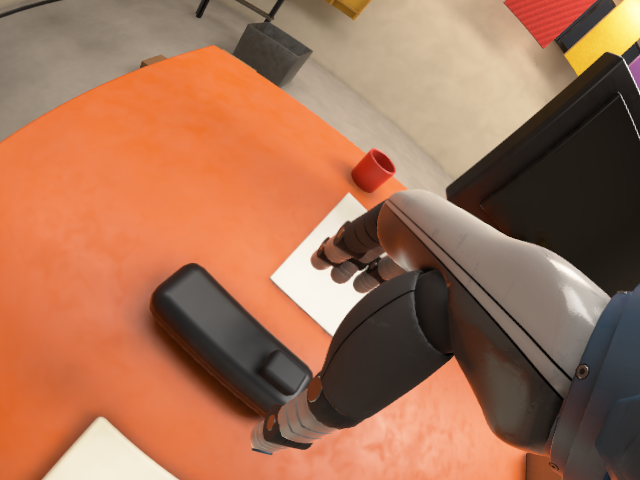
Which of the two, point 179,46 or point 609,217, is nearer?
point 609,217

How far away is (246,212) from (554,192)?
20.25 inches

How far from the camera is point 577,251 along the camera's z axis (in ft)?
1.56

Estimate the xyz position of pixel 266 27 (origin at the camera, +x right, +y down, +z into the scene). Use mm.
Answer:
(-516, -2050, 2427)

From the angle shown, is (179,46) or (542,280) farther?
(179,46)

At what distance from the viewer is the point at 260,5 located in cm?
312.1

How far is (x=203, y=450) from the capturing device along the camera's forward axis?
0.23m

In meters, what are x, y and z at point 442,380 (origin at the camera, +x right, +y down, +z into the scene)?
(0.213, 0.244, 0.463)

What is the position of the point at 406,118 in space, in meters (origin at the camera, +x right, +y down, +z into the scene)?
(1.151, -1.617, 3.742)

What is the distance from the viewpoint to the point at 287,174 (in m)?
0.51

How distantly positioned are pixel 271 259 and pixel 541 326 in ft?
1.17

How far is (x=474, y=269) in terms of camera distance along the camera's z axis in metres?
0.09

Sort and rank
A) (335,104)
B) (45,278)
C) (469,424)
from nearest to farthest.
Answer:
(45,278) < (469,424) < (335,104)

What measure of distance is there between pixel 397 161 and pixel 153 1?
330.7 cm

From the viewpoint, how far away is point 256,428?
0.538 feet

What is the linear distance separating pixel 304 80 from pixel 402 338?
133.04 inches

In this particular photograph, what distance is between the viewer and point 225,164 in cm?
43.9

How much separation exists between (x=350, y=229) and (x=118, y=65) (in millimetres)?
2270

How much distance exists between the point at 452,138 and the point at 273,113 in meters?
3.83

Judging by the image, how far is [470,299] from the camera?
0.270 ft

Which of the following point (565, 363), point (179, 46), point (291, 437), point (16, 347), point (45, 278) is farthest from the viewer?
point (179, 46)

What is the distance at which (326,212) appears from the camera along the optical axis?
0.52 meters

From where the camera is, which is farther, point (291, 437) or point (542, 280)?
point (291, 437)
